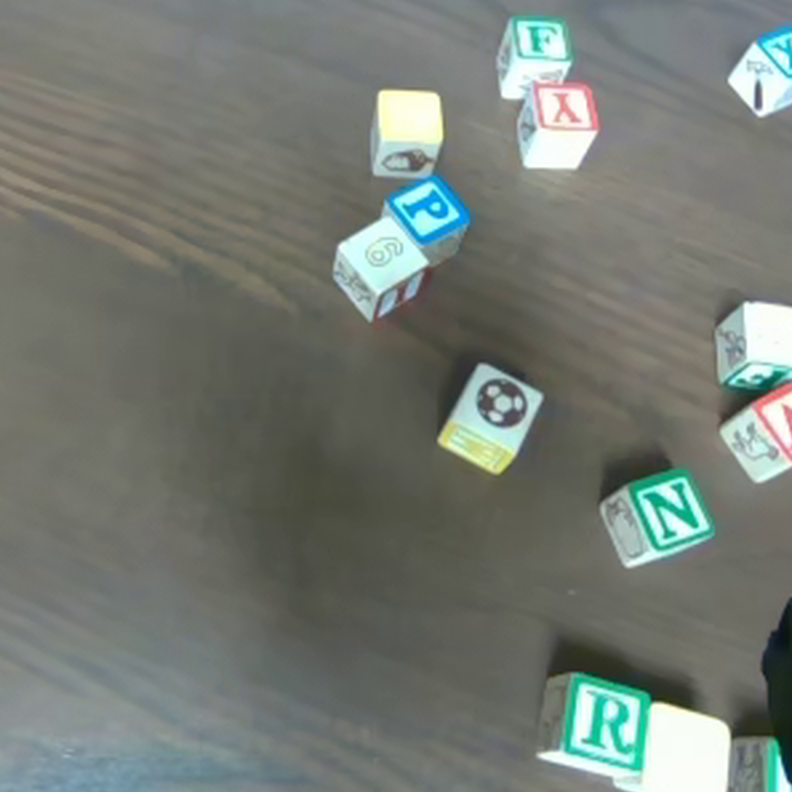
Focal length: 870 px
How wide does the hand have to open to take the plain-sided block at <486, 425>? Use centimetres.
2.9
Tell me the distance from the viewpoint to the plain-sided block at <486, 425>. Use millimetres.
352
